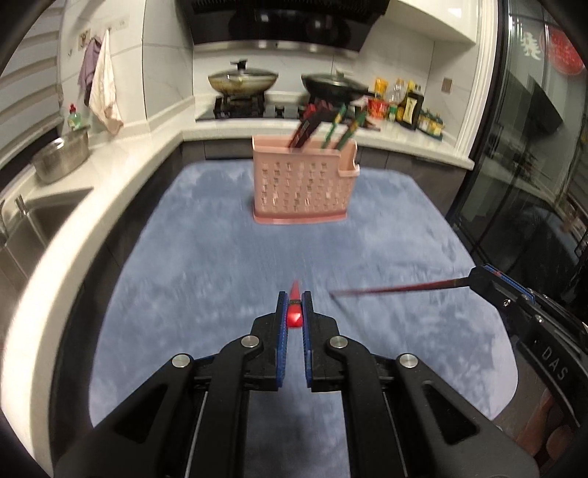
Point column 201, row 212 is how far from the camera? 425 mm.
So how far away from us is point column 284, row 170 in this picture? 349 mm.
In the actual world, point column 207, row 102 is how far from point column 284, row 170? 1080 mm.
